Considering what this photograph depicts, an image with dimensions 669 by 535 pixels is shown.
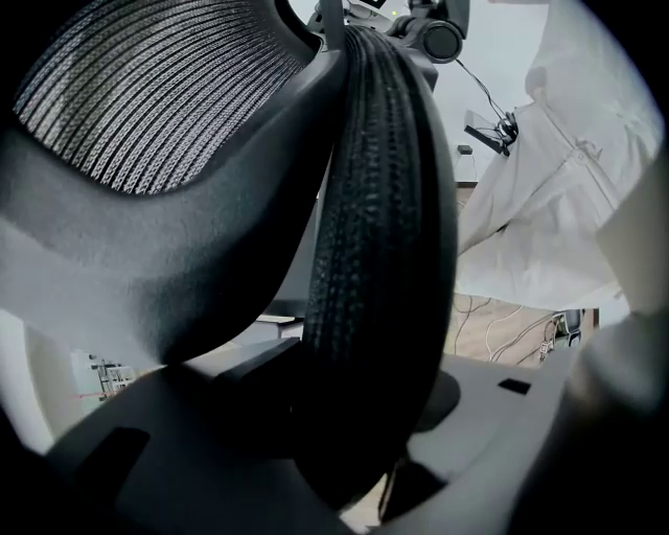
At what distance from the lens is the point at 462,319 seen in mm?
791

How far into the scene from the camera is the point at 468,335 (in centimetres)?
75.5

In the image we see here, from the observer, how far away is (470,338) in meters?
0.75

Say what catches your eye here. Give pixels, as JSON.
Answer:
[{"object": "mesh backrest", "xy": [376, 261]}]
